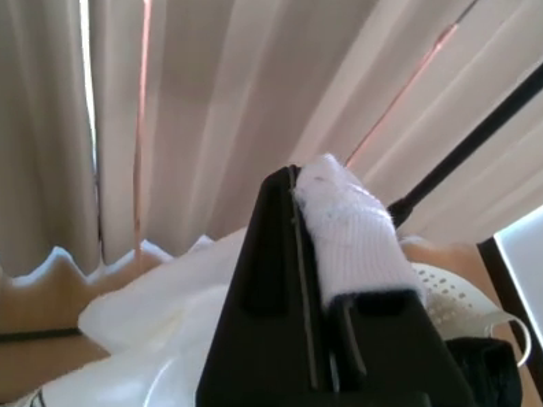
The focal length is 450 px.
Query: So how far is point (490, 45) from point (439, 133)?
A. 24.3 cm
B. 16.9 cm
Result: A. 24.3 cm
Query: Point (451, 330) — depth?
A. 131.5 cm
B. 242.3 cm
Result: A. 131.5 cm
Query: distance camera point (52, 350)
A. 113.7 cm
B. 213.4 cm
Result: A. 113.7 cm
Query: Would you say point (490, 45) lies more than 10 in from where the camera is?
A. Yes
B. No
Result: A. Yes
